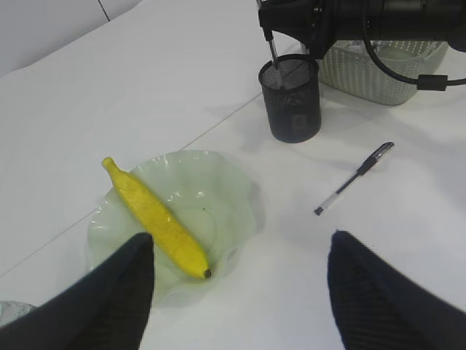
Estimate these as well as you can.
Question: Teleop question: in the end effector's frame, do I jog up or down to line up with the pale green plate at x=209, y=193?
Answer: Down.

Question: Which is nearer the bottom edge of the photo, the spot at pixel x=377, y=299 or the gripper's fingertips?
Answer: The spot at pixel x=377, y=299.

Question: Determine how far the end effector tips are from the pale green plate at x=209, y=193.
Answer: Approximately 15.5in.

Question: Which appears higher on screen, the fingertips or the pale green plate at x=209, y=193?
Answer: The pale green plate at x=209, y=193.

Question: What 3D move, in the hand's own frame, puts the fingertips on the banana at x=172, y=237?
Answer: 3.2in to the left / 6.9in down / 11.2in forward.

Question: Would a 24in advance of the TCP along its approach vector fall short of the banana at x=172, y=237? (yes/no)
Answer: No.

